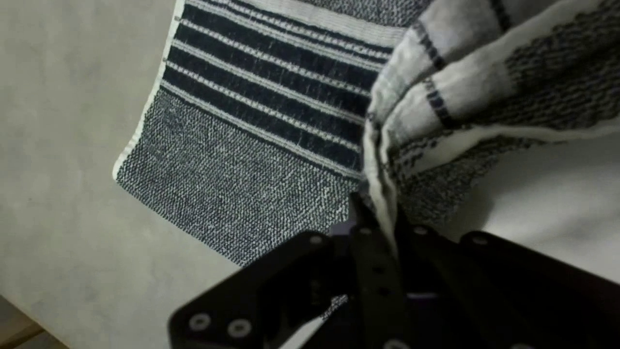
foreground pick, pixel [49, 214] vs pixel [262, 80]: pixel [262, 80]
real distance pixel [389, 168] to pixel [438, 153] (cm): 2.5
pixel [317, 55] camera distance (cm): 26.1
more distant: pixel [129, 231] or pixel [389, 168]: pixel [129, 231]
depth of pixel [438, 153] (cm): 16.5
